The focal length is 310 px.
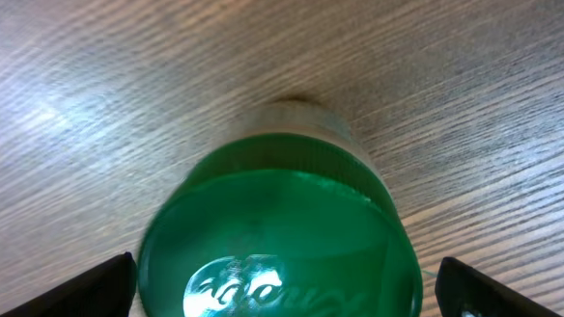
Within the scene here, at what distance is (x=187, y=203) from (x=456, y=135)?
0.394 ft

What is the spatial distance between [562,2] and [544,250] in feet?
0.37

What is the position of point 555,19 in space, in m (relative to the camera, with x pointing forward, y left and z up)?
(0.118, -0.106, 0.054)

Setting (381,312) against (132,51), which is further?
(132,51)

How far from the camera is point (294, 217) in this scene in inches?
2.55

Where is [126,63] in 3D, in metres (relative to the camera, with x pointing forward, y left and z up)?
(0.139, 0.069, 0.042)

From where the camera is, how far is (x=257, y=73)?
0.443 ft

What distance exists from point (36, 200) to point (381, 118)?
181 millimetres

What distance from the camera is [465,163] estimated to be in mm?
139

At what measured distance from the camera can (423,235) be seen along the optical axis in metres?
0.15

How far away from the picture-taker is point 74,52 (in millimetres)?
139

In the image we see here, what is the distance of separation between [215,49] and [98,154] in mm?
79

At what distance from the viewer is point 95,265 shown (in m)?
0.18

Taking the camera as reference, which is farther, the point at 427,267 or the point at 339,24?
the point at 427,267

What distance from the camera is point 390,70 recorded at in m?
0.13

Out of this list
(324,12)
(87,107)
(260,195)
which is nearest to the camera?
(260,195)

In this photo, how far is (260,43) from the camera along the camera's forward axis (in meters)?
0.13

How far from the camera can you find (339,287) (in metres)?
0.07

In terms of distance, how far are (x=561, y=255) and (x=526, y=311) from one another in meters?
0.12

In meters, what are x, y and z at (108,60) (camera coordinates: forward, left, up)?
(0.139, 0.077, 0.044)

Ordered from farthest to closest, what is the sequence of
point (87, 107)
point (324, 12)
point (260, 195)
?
point (87, 107)
point (324, 12)
point (260, 195)

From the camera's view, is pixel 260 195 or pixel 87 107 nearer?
pixel 260 195

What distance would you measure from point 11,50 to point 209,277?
0.15 m
